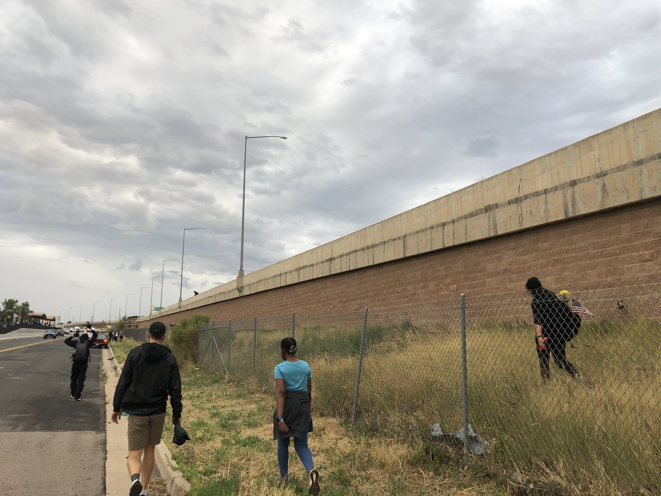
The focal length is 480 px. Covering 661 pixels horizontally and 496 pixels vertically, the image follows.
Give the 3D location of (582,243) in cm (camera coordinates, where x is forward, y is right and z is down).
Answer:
(926, 485, -8)

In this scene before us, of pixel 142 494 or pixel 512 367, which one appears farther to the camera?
pixel 512 367

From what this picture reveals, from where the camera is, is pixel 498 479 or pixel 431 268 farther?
pixel 431 268

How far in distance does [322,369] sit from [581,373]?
14.6 ft

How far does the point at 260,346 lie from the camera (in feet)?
39.1

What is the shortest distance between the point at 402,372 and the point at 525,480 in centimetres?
258

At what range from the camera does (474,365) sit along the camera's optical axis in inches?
253

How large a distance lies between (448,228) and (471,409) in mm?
7566

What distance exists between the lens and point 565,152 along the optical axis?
9594mm

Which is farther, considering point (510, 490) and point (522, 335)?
point (522, 335)

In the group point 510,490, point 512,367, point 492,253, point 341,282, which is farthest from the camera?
point 341,282

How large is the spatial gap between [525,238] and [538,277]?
0.93 m

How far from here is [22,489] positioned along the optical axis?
5172 millimetres

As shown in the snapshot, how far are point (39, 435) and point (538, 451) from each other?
738 cm

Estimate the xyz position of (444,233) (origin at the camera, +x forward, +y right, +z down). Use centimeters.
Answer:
(1259, 298, -37)

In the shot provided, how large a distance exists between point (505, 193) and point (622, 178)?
2746mm

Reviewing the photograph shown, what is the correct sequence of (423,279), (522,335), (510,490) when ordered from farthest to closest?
1. (423,279)
2. (522,335)
3. (510,490)

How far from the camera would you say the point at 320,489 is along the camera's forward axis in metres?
4.81

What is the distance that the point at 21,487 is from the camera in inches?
206

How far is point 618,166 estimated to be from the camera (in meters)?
8.58

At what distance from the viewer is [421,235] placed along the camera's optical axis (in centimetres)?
1345

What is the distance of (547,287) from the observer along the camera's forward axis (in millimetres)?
9828

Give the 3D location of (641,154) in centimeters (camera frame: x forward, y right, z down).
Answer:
(823, 532, -161)
